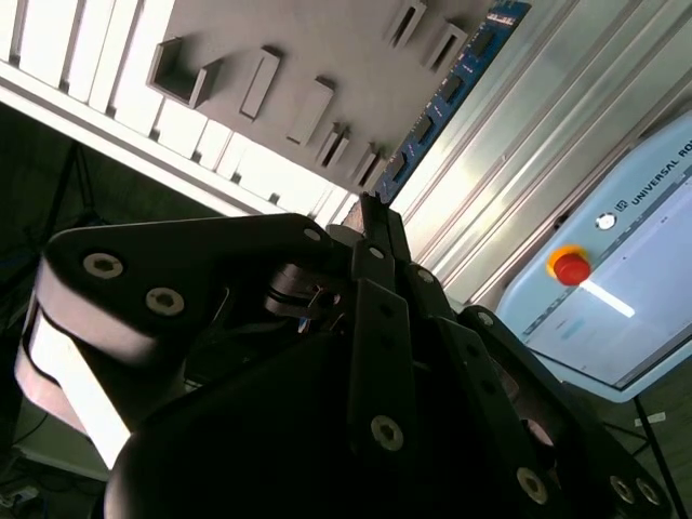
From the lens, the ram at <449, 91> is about 6.6 inches away.
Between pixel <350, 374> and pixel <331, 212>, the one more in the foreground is pixel <350, 374>.
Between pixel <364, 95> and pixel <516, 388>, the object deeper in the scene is pixel <364, 95>.
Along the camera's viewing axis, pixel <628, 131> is 14.4 inches out.
